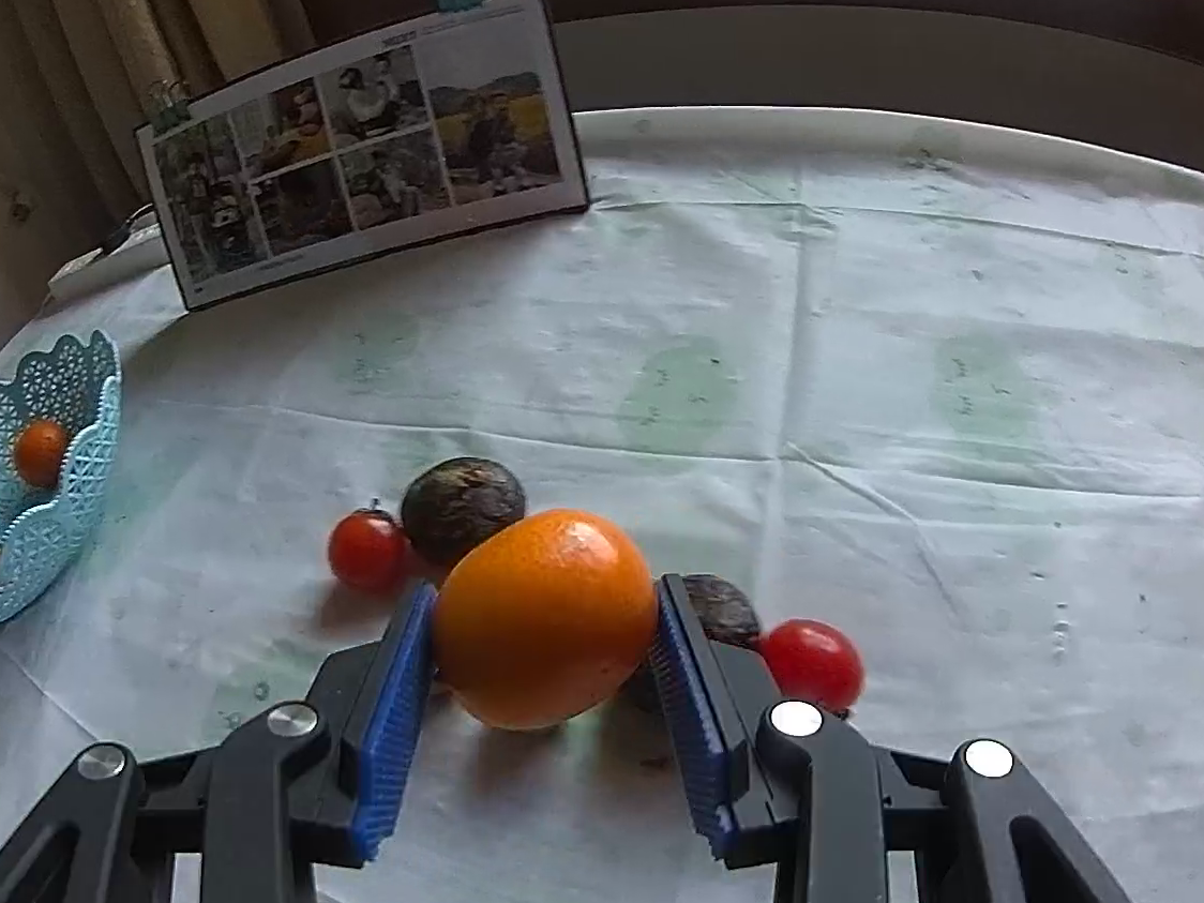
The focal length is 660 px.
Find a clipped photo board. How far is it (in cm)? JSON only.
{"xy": [433, 128], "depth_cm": 36.4}
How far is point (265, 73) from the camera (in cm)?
34.8
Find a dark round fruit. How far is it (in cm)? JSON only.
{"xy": [456, 505], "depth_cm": 20.6}
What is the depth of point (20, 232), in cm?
71.2
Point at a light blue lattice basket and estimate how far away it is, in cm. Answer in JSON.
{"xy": [81, 384], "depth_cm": 32.4}
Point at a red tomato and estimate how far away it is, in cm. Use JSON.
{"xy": [814, 664], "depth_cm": 14.0}
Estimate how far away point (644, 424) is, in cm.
24.2
